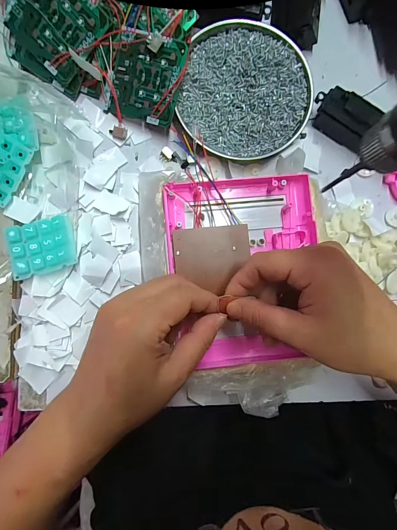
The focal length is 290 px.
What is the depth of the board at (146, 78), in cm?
27.6
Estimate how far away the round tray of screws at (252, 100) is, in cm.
29.3
